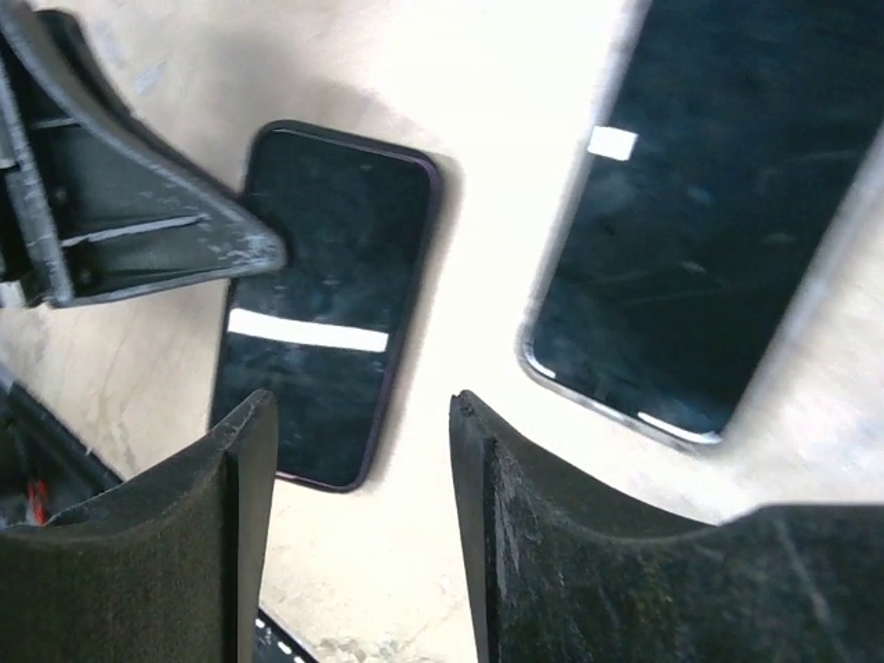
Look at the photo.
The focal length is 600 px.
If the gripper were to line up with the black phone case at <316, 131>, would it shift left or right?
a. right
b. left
b

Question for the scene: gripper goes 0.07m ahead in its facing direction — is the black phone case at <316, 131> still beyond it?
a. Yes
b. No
a

